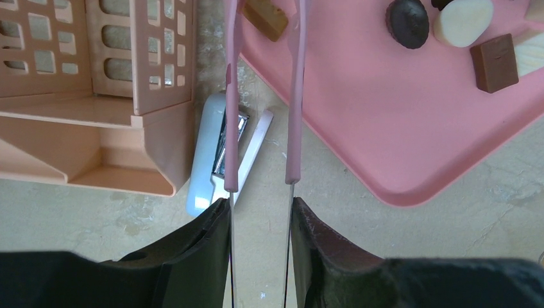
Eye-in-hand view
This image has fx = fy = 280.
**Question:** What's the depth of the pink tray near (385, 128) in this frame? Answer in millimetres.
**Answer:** 225 mm

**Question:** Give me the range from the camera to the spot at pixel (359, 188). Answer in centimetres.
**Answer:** 24.4 cm

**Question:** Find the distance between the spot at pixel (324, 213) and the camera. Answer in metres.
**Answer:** 0.252 m

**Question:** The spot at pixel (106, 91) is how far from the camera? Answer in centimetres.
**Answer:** 21.9 cm

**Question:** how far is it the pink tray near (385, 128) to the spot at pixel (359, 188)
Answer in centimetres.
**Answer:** 5.7 cm

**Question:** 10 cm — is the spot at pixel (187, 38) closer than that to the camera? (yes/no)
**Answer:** no

